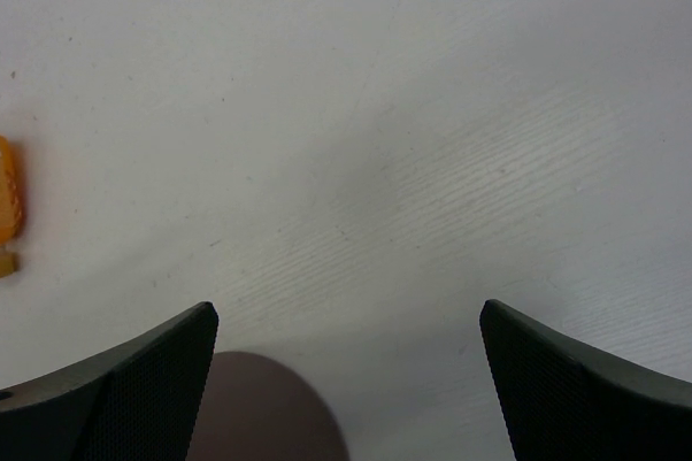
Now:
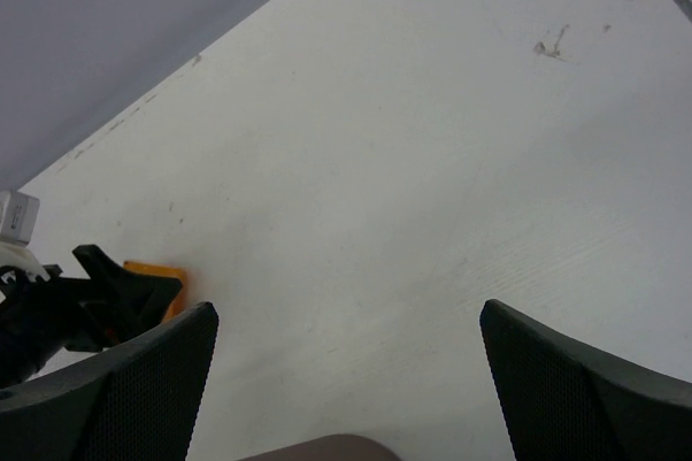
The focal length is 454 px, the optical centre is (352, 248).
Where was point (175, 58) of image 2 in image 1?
out of view
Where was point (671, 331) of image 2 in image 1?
[680, 201]
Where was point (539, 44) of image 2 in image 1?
out of view
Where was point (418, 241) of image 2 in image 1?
[327, 83]
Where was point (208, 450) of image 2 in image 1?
hidden
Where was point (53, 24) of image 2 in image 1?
out of view
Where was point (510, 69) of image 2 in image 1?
out of view
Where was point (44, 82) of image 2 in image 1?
out of view
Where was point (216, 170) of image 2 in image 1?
out of view
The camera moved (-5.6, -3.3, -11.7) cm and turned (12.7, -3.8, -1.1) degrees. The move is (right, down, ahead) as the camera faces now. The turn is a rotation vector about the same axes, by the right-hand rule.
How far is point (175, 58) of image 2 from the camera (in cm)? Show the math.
Match in image 1: out of view, so can't triangulate
Depth: about 60.5 cm
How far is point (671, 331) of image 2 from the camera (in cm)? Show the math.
Match in image 1: (680, 201)
Lens distortion: small
With the camera's turn undone = (680, 201) rotated by (-12.7, 3.8, 1.1) degrees = (729, 309)
Shift in x = 729 - 671 = 58 px
Pixels from centre = 729 - 352 = 377 px
Depth = (focal length * move right - pixels from centre * move ahead) / shift = (454 * (-5.6) - 377 * (-11.7)) / 58 = (-2542.4 - (-4410.9)) / 58 = 1868.5 / 58 = 32.2 cm
